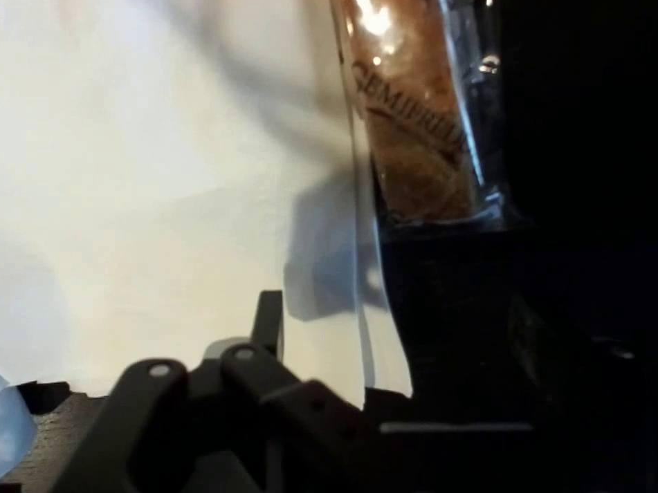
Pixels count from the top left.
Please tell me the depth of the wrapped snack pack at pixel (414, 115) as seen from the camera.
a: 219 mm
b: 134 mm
b
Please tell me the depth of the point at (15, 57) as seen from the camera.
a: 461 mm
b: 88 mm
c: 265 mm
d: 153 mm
d
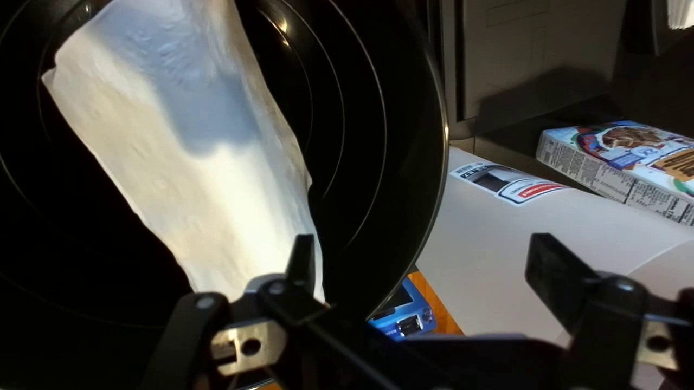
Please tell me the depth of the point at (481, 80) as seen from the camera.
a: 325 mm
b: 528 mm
b
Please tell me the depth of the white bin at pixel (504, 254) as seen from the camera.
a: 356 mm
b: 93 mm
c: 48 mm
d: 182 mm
a
